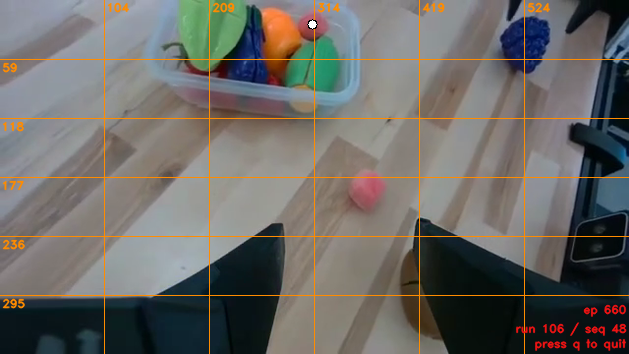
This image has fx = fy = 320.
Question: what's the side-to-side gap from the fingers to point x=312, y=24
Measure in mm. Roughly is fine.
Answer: Left: 15mm

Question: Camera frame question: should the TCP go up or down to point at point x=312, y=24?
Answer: Up

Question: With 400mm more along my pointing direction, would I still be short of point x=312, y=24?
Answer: Nope

